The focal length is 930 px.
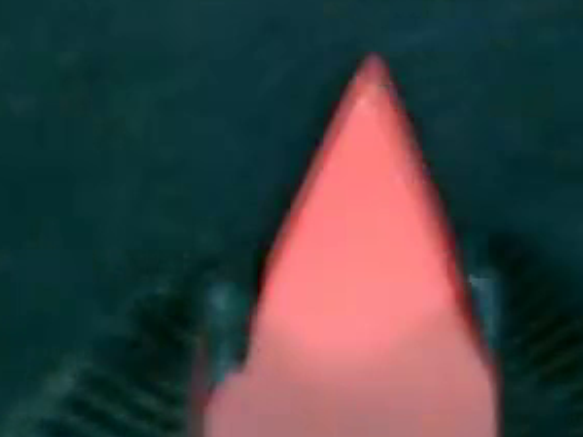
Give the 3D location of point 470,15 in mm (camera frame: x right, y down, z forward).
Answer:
(20, -22, 101)

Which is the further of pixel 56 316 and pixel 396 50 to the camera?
pixel 56 316

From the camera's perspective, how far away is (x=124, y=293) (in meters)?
0.124

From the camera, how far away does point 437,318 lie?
11.4cm

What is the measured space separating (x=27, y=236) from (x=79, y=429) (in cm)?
3.2

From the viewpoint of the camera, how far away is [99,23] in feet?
0.339

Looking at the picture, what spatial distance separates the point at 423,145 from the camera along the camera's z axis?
0.110 meters

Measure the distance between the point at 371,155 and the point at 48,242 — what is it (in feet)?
0.139

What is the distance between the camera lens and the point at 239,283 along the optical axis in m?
0.116

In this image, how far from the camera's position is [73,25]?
0.104m

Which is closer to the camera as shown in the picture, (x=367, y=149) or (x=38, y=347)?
(x=367, y=149)

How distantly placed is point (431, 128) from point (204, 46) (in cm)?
2.8

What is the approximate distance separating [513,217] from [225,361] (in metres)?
0.039

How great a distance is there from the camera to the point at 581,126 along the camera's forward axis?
4.25 inches

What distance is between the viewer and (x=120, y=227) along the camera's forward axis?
0.118m

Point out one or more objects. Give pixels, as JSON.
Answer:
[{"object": "red triangle", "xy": [349, 367]}]

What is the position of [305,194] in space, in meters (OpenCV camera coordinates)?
(0.002, -0.003, 0.110)
